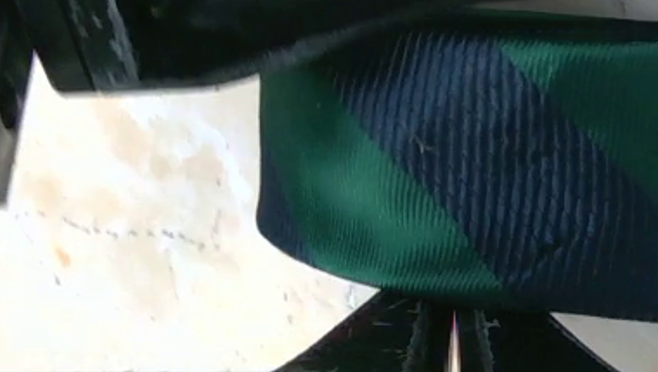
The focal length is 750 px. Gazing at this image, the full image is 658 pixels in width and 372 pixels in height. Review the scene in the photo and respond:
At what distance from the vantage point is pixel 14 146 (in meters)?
0.090

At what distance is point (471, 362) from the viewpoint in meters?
0.086

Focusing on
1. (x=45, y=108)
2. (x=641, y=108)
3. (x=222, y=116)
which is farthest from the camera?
(x=45, y=108)

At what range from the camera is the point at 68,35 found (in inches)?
3.57

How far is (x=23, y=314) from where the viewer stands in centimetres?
23.9

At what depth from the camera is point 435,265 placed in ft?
0.321

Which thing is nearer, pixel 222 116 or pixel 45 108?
pixel 222 116

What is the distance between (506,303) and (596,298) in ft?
0.038

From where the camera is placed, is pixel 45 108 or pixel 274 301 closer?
pixel 274 301

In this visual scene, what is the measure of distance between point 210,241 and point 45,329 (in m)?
0.073

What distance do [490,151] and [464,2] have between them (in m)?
0.030

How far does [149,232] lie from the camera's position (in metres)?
0.202

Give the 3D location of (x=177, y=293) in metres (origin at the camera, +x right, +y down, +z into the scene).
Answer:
(-0.037, 0.027, 0.202)

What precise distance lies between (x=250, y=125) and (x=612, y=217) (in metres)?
0.103

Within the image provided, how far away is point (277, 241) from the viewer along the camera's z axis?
12.0cm

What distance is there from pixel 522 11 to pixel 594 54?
0.153 feet

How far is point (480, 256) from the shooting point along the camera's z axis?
9.4 centimetres

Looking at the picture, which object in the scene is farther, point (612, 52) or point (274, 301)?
point (274, 301)

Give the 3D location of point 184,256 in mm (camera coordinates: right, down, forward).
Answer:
(-34, 17, 197)

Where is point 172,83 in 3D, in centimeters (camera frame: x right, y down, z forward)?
(-1.9, -1.3, 9.9)

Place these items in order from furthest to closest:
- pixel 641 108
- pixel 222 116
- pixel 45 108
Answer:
pixel 45 108 → pixel 222 116 → pixel 641 108

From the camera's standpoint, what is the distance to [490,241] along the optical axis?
0.305ft

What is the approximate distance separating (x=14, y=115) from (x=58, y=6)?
0.043ft
